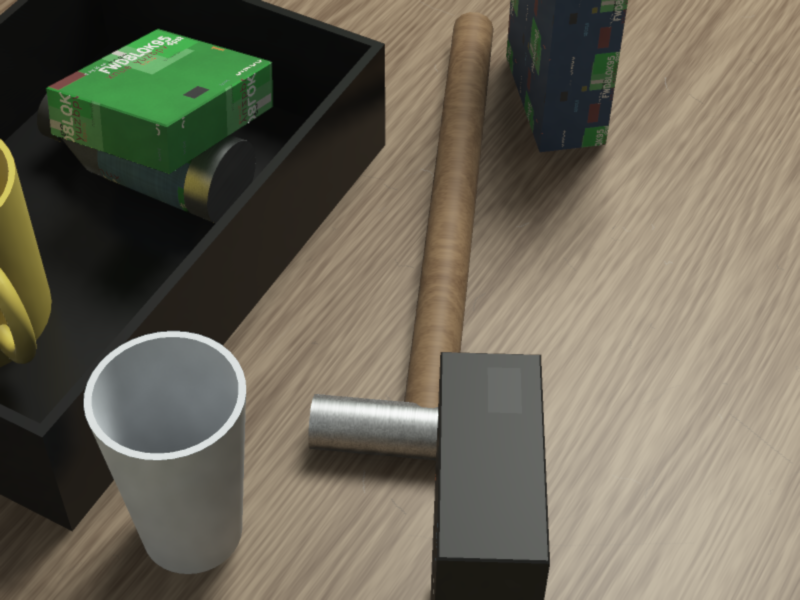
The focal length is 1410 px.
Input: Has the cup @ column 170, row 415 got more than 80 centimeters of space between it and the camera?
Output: No.
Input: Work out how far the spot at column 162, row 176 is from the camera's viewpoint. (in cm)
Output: 76
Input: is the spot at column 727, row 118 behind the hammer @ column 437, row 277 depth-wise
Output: Yes.
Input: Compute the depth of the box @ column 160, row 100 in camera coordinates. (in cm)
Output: 72
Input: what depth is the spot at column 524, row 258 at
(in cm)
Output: 77
